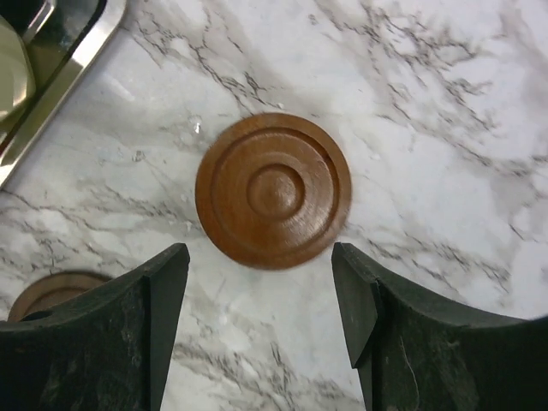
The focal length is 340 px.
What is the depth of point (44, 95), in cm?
21.2
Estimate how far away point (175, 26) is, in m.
0.222
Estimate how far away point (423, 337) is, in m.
0.063
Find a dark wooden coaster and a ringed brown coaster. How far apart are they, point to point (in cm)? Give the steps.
Dark wooden coaster: at (56, 288), depth ≈ 22.8 cm
Ringed brown coaster: at (275, 188), depth ≈ 23.7 cm
Offset across the image ≈ 16.5 cm
Depth offset = 23.7 - 22.8 = 0.9 cm
Distance = √(offset across the image² + depth offset²) = √(16.5² + 0.9²) = 16.5 cm
